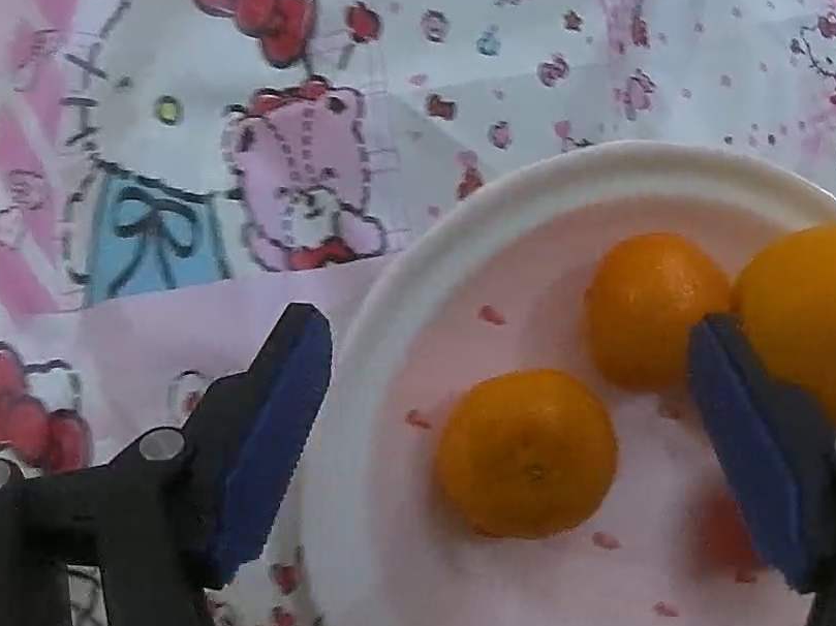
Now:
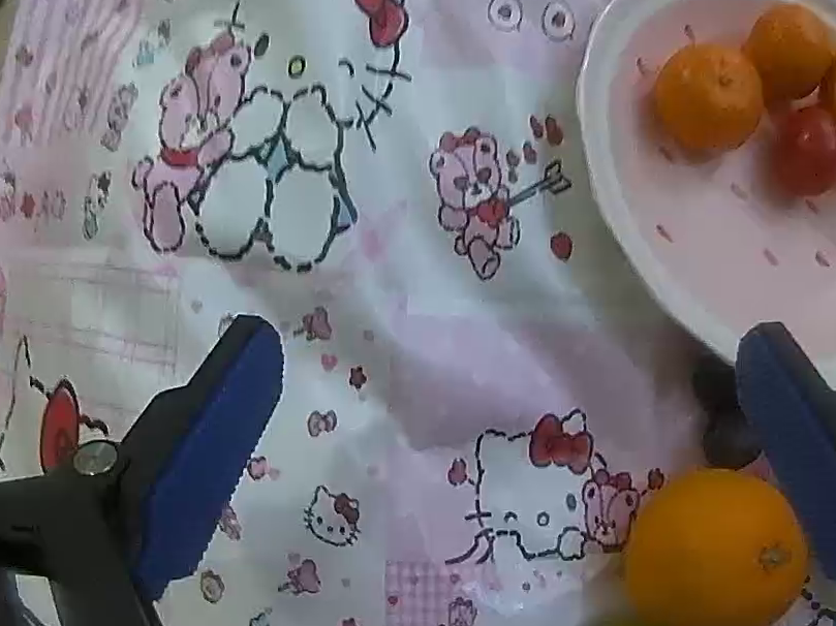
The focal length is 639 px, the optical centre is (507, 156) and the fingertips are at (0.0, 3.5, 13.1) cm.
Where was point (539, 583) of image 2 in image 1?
out of view
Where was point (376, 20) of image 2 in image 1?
[47, 461]
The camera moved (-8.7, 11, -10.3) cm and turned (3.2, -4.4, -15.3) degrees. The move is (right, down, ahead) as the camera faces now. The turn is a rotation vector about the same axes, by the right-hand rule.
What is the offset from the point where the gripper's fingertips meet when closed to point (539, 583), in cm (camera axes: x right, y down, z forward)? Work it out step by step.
Match in image 1: out of view, so can't triangulate
Estimated depth ≈ 17.4 cm
Right of the camera ≈ 1.1 cm
Down from the camera ≈ 13.9 cm
From the fingertips = (right, down, depth) - fingertips = (1.1, 13.9, 17.4) - (0.0, 3.5, 13.1) = (1.1, 10.4, 4.3) cm
Would closing now pinch that exact spot? no
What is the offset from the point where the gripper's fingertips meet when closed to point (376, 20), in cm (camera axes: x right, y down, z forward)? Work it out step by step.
Match in image 1: (47, 461)
Lens distortion: too large to triangulate
Estimated depth ≈ 23.8 cm
Right of the camera ≈ -5.0 cm
Down from the camera ≈ -5.2 cm
From the fingertips = (right, down, depth) - fingertips = (-5.0, -5.2, 23.8) - (0.0, 3.5, 13.1) = (-5.0, -8.7, 10.7) cm
Would closing now pinch that exact spot? no
